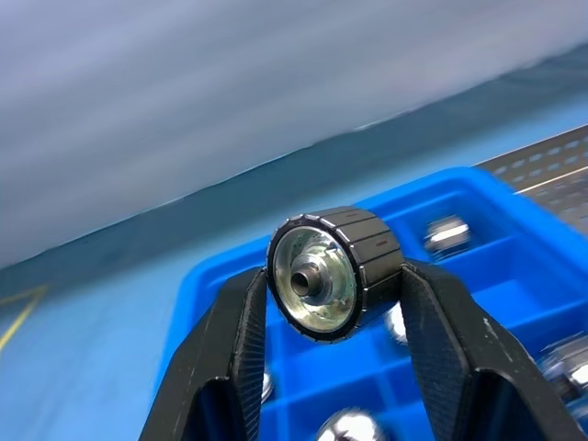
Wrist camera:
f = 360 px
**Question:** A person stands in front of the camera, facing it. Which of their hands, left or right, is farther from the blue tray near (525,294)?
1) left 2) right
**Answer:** 2

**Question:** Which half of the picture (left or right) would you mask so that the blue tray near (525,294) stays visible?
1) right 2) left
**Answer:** 2

